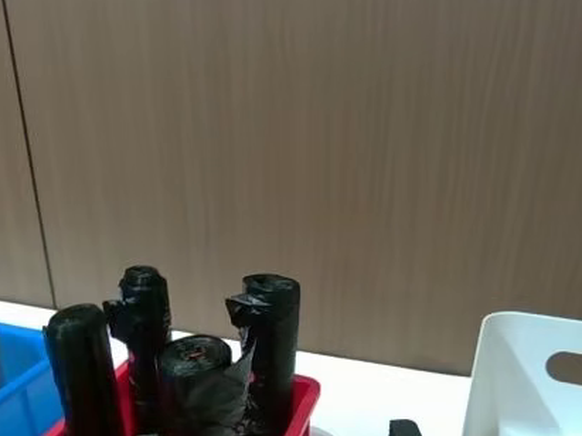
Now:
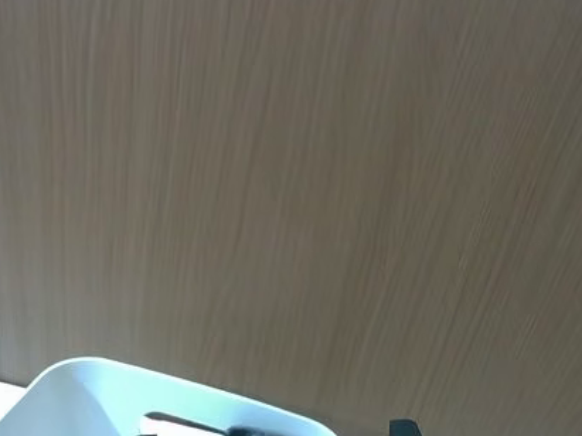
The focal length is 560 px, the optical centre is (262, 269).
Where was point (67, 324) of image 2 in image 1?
[445, 308]
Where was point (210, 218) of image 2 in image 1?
[577, 205]
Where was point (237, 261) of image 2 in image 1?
out of view
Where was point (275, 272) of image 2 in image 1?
out of view
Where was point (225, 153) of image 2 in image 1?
out of view
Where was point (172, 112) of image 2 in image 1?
[548, 129]
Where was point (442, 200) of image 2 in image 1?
out of view
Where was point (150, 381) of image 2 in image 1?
[561, 323]
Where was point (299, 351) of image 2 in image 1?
out of view
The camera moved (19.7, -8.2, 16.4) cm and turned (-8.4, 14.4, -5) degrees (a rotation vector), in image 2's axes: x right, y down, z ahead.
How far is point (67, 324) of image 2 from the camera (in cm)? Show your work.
Same point in image 1: (445, 308)
Lens distortion: small
Without the rotation = (445, 308) rotated by (8.4, -14.4, 5) degrees = (298, 235)
Shift in x = 298 - 67 = 231 px
Pixels from centre = 298 - 262 = 36 px
Depth = (focal length * move right - pixels from centre * move ahead) / shift = (560 * 19.7 - 36 * 16.4) / 231 = (11032 - 590.4) / 231 = 10441.6 / 231 = 45.2 cm
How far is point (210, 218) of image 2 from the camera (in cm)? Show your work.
Same point in image 1: (577, 205)
Lens distortion: small
Without the rotation = (577, 205) rotated by (8.4, -14.4, 5) degrees = (424, 150)
Shift in x = 424 - 210 = 214 px
Pixels from centre = 424 - 262 = 162 px
Depth = (focal length * move right - pixels from centre * move ahead) / shift = (560 * 19.7 - 162 * 16.4) / 214 = (11032 - 2656.8) / 214 = 8375.2 / 214 = 39.1 cm
